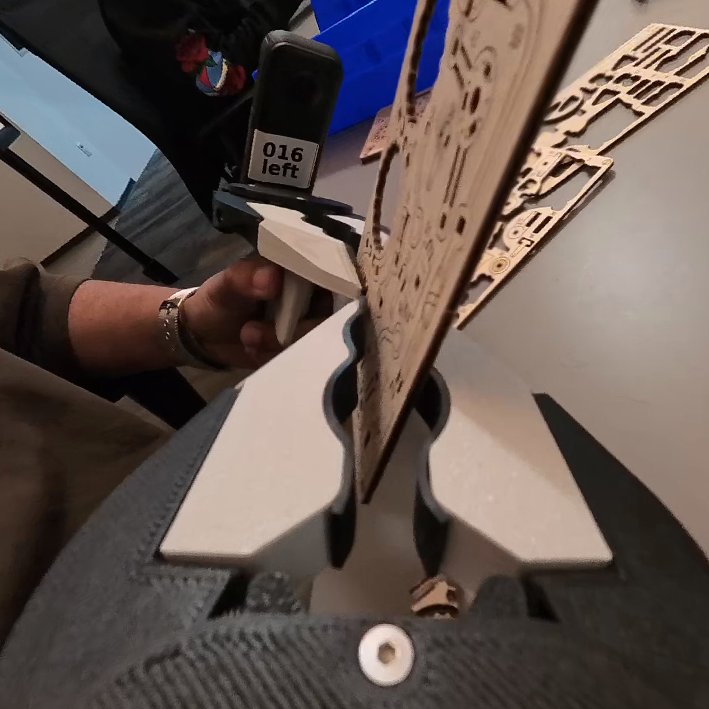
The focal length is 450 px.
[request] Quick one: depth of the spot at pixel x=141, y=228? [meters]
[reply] Approximately 3.43 meters.
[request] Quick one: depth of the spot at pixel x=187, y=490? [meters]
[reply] Approximately 0.08 meters.
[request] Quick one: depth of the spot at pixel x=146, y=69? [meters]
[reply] Approximately 0.99 meters.
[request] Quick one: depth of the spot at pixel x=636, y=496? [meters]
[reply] Approximately 0.07 meters.
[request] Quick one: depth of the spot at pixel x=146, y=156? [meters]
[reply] Approximately 4.65 meters.
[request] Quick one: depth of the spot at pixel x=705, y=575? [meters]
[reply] Approximately 0.06 meters.
